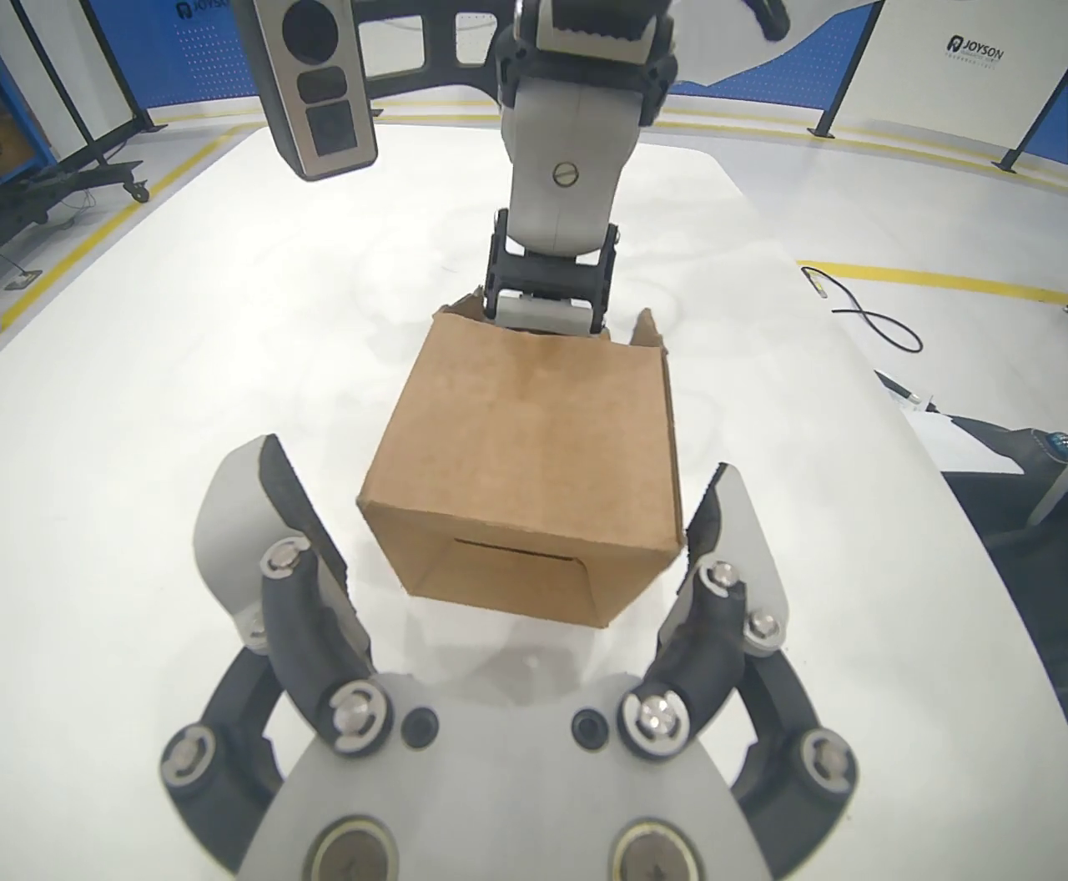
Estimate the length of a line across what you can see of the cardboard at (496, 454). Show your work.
Real size ~ 7.7 cm
Edge pixels: (380, 442), (677, 474)
Size in pixels = sqrt((677 - 380)**2 + (474 - 442)**2) = 299 px
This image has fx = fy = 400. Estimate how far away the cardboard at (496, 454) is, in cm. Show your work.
Depth = focal length * real size / size in pixels = 400 * 7.7 / 299 = 10.3 cm
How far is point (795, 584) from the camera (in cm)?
17.3
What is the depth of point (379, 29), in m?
2.109
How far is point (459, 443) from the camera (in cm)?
10.2
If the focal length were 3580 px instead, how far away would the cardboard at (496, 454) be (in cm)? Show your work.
Depth = focal length * real size / size in pixels = 3580 * 7.7 / 299 = 92.2 cm
